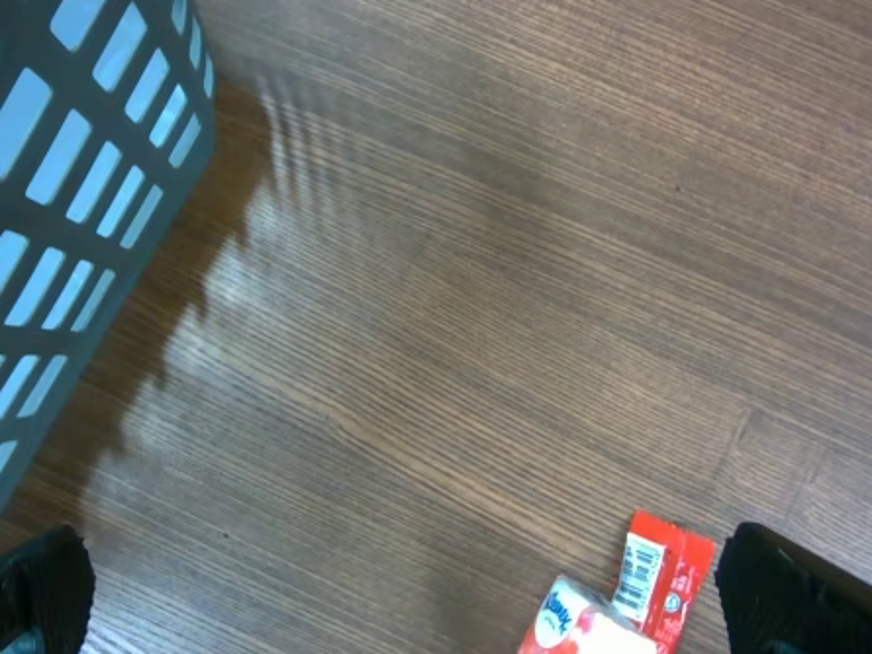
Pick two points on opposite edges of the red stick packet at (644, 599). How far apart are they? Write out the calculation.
Physical size ≈ 3.0 cm
Edge pixels: (618, 589), (686, 616)
Size in the image = sqrt((686 - 618)^2 + (616 - 589)^2) = 73 px
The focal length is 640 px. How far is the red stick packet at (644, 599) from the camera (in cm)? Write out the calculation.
Distance from the camera = focal length * physical size / size in the image = 640 * 3.0 / 73 = 26.3 cm
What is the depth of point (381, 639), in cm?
27.4
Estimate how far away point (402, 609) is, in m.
0.28
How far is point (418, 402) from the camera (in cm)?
28.4
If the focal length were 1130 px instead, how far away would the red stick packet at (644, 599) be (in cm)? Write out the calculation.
Distance from the camera = focal length * physical size / size in the image = 1130 * 3.0 / 73 = 46.4 cm
